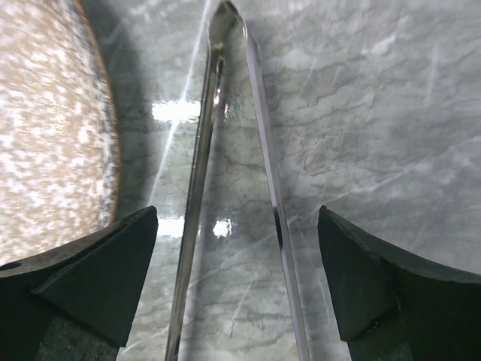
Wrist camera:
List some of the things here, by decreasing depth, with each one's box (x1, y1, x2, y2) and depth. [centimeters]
brown speckled plate: [0, 0, 119, 265]; 17.2 cm
metal tongs: [165, 1, 310, 361]; 15.5 cm

